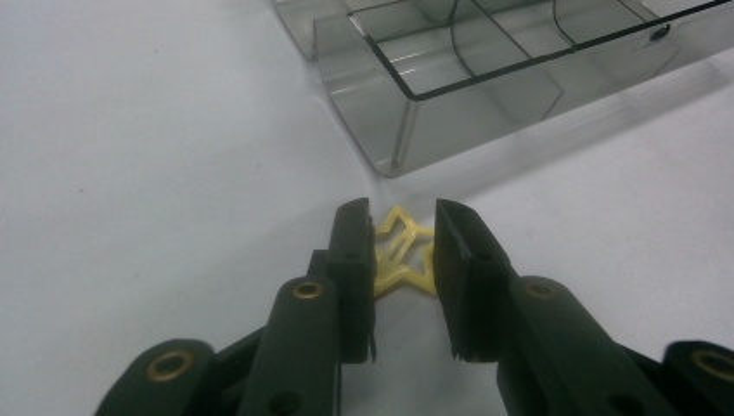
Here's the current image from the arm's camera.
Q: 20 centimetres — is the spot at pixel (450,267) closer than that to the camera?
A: yes
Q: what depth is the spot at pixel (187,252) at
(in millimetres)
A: Around 113 millimetres.
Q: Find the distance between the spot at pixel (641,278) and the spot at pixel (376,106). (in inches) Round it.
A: My estimate is 4 inches.
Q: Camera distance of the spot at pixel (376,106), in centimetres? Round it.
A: The spot at pixel (376,106) sits about 11 centimetres away.
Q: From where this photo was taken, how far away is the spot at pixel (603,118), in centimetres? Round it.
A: That's 15 centimetres.
